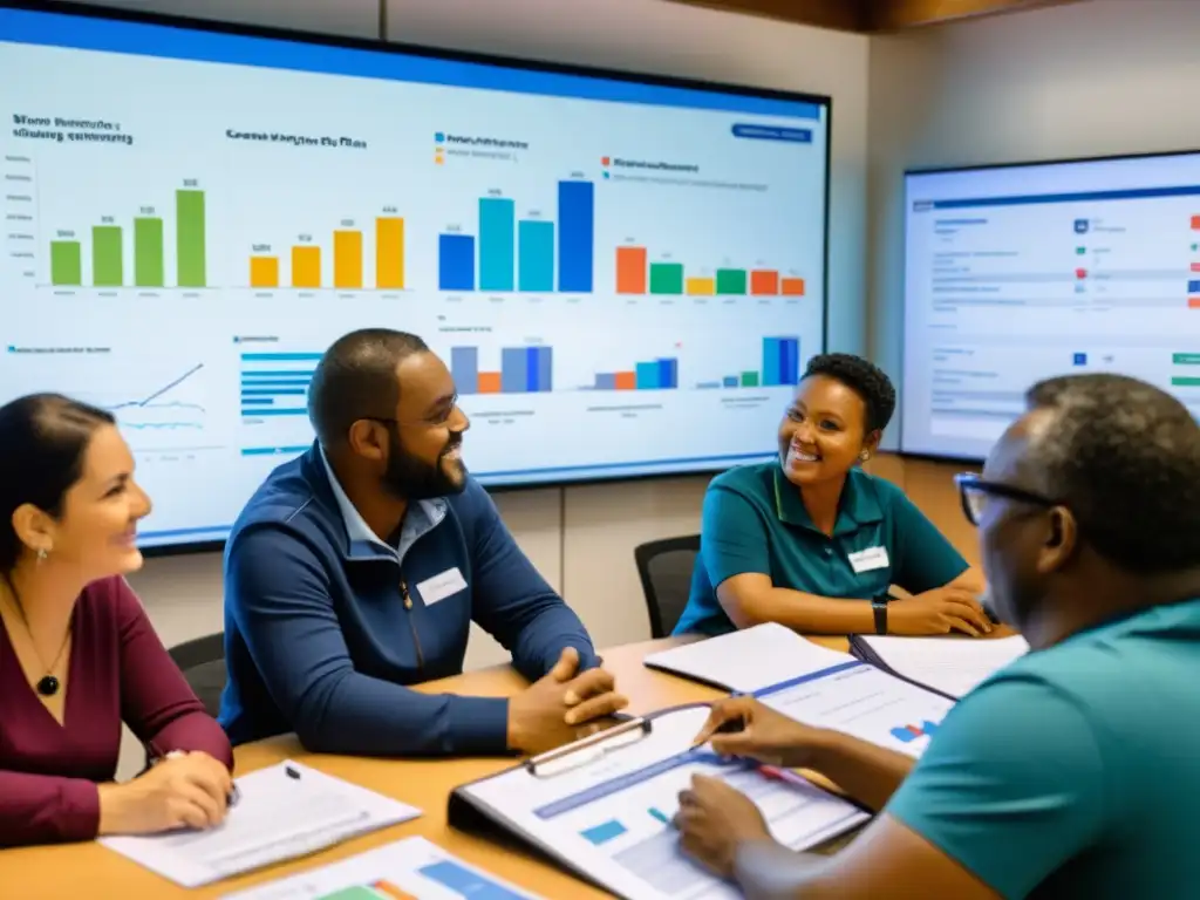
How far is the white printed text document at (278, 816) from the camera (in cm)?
146.6
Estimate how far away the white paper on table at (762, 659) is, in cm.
215.6
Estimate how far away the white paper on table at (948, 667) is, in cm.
218.9
